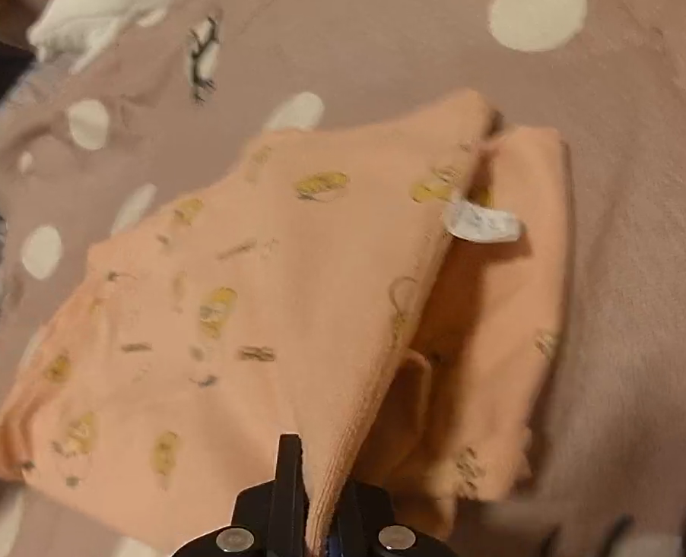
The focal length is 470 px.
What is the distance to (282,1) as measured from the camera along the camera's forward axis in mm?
370

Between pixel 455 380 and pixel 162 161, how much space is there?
1.349ft

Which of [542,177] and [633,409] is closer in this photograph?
[633,409]

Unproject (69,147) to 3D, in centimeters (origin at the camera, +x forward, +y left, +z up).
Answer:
(51.7, 34.9, 18.0)

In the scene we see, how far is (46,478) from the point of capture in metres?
0.227

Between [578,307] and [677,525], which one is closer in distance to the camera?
[677,525]

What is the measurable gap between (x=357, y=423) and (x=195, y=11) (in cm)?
50.4

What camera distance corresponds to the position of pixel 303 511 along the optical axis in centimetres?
8.5

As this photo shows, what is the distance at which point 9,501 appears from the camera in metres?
0.257

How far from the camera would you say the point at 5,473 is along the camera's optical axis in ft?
0.807

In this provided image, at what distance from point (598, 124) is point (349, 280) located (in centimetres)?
13.6

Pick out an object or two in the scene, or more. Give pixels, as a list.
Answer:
- peach garment (249, 293)

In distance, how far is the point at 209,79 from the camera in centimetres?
42.1

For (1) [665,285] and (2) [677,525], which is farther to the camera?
(1) [665,285]

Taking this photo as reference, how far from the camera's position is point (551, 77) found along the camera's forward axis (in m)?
0.214

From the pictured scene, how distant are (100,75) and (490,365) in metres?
0.577

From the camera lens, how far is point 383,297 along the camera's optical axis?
5.18 inches

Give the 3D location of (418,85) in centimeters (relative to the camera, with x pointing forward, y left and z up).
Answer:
(27.5, -4.9, 12.2)
